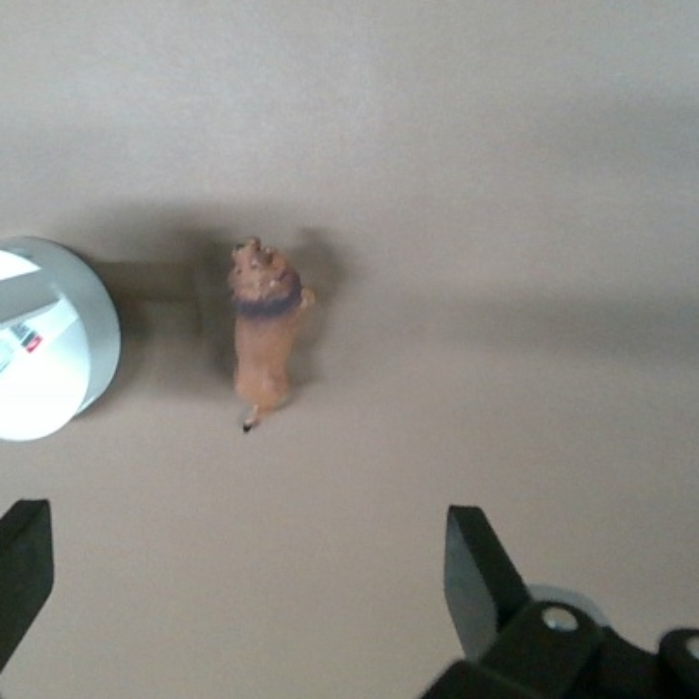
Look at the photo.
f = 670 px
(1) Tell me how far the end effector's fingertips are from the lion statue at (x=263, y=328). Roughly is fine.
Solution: 6 inches.
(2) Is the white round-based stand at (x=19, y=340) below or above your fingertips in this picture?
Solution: Above.
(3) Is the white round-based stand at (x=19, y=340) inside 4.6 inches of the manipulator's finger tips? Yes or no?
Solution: No.
